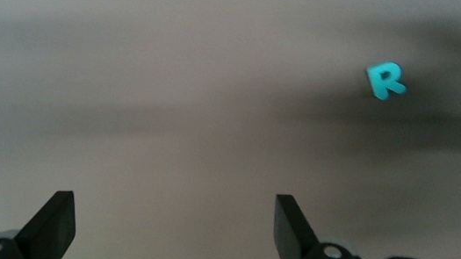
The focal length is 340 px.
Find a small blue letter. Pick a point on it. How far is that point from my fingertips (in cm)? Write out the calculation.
Where the fingertips would meet: at (175, 210), depth: about 16.4 cm
Small blue letter: at (384, 74), depth: about 32.1 cm
Forward = object depth - fingertip depth = 32.1 - 16.4 = 15.7 cm
Right of the fingertips: about 18.8 cm
Down from the fingertips: about -7.0 cm
Straight-line distance = sqrt(forward^2 + right^2 + down^2) = sqrt(15.7^2 + 18.8^2 + (-7.0)^2) = 25.5 cm
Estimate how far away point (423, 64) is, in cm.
31.9
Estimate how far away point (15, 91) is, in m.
0.358
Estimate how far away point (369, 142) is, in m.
0.347
